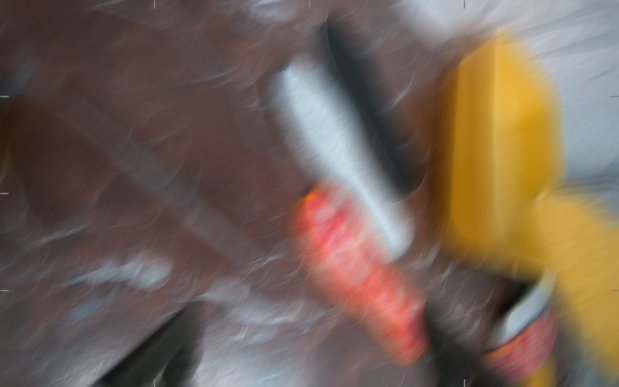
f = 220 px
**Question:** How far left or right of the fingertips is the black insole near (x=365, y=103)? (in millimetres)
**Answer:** 76 to the right

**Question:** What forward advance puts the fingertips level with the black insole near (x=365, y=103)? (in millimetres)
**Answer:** 243

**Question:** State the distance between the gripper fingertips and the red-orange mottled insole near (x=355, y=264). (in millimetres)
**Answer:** 164

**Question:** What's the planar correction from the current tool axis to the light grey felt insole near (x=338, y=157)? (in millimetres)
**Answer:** 36 to the right / 7 up

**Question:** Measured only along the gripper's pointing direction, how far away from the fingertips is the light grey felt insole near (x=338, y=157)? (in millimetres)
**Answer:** 183

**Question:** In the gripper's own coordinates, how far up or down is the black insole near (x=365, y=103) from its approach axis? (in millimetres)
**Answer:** 57 up

